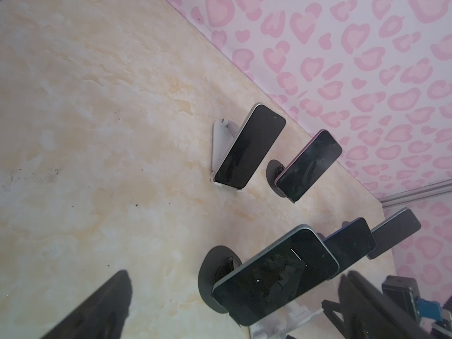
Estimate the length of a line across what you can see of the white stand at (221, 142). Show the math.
Real size ≈ 11.9 cm
Endpoints: (210, 178), (228, 120)
Size in pixels = √((228 - 210)² + (178 - 120)²) = 61 px
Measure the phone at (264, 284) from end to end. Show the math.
Real size ≈ 14.5 cm
Endpoints: (227, 311), (324, 244)
Size in pixels = √((324 - 227)² + (311 - 244)²) = 118 px
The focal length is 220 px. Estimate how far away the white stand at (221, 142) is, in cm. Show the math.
Depth = focal length × real size / size in pixels = 220 × 11.9 / 61 = 42.9 cm
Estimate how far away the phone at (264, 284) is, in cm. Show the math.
Depth = focal length × real size / size in pixels = 220 × 14.5 / 118 = 27.0 cm
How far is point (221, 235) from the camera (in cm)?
36.7
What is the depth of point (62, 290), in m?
0.225
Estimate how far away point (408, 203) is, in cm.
85.2
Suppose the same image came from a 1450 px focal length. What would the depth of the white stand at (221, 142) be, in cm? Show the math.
Depth = focal length × real size / size in pixels = 1450 × 11.9 / 61 = 282.9 cm
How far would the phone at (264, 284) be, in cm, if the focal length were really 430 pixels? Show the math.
Depth = focal length × real size / size in pixels = 430 × 14.5 / 118 = 52.8 cm
